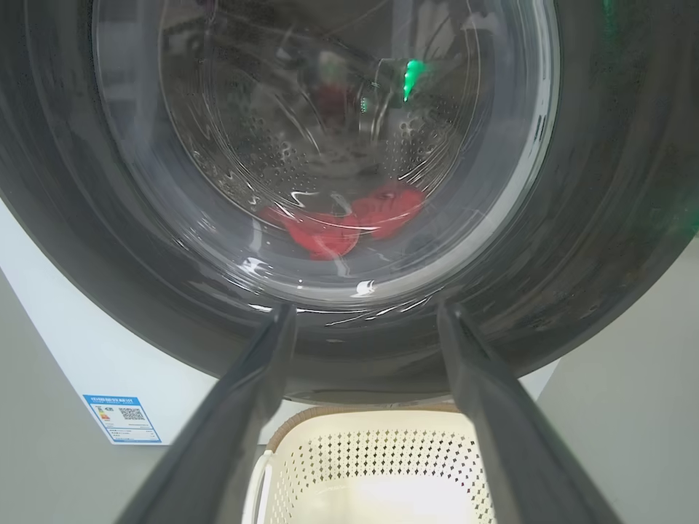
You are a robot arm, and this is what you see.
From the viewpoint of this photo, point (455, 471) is 47.1 cm away.
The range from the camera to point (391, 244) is 36.3 cm.
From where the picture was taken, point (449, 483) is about 47.6 cm away.
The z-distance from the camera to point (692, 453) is 52.4 cm.
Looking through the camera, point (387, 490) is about 47.9 cm away.
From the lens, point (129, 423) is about 48.3 cm away.
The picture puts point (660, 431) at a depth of 55.5 cm.
